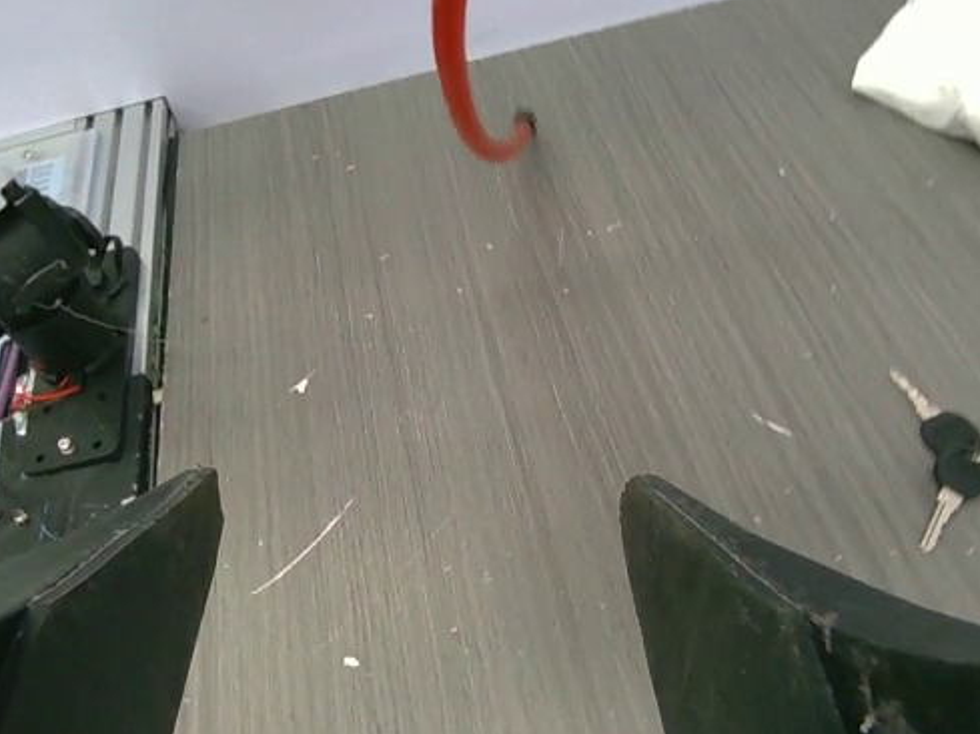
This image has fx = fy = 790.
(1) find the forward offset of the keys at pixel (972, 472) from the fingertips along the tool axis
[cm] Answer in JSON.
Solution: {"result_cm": 14.8}
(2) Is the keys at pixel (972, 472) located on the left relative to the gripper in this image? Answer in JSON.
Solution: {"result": false}
